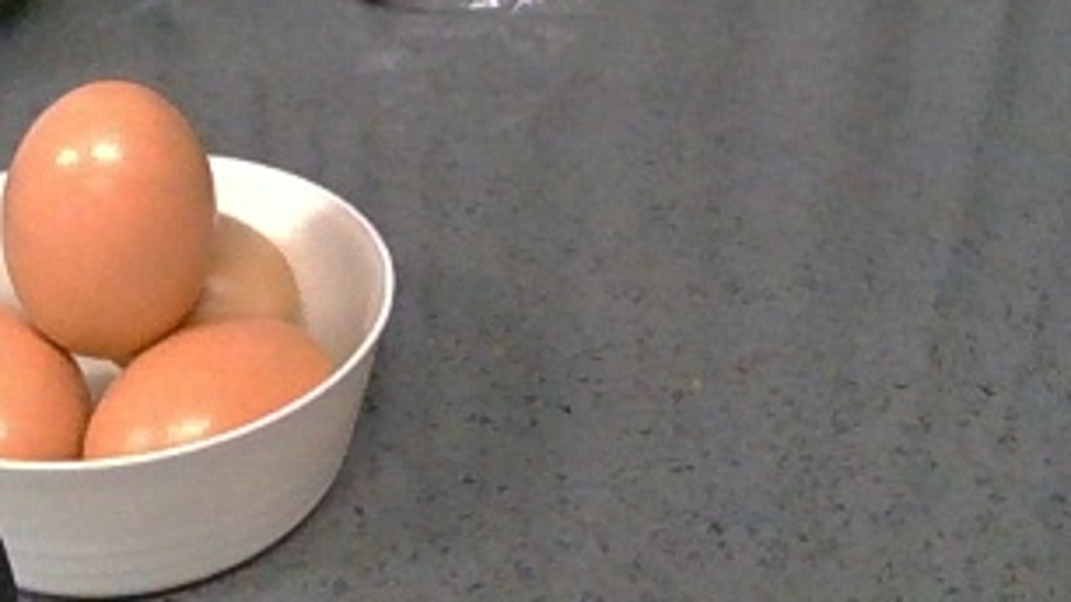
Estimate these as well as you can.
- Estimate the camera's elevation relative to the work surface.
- Roughly 20.4 centimeters
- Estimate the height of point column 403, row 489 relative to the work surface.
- Roughly 0.0 centimeters
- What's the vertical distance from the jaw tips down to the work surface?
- Roughly 13.4 centimeters
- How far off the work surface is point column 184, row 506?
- Roughly 3.1 centimeters
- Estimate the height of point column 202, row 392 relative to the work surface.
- Roughly 4.2 centimeters
